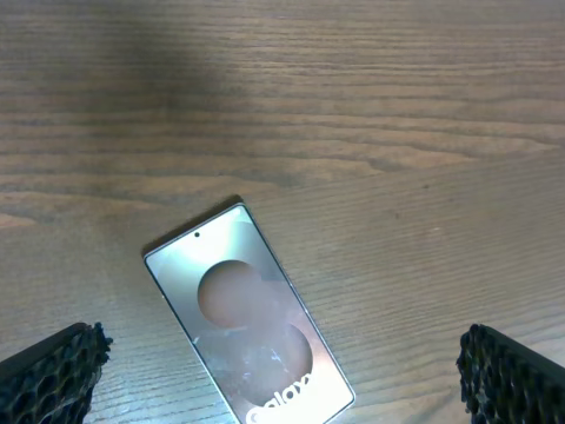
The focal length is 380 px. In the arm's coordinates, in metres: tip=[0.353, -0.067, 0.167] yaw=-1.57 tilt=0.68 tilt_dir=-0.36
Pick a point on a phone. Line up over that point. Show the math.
Phone: at (226, 287)
Spot straight below the gripper: (211, 305)
Gap right in the picture ≈ 0.009 m
Gap up in the picture ≈ 0.011 m
Picture right, in the arm's axes = (cos(yaw), sin(yaw)) = (cos(-1.57), sin(-1.57)) = (0.001, -1.000)
Picture up, in the arm's axes = (-sin(yaw), cos(yaw)) = (1.000, 0.001)
Move = gap right × picture right + gap up × picture up = 0.009 × (0.001, -1.000) + 0.011 × (1.000, 0.001) = (0.011, -0.009) m
New position = tip + move = (0.353, -0.067) + (0.011, -0.009) = (0.364, -0.076) m
Length of the move = √(0.011² + (-0.009)²) = 0.014 m
Lined up to begin with (within 0.02 m)? 0.014 < 0.02, so yes
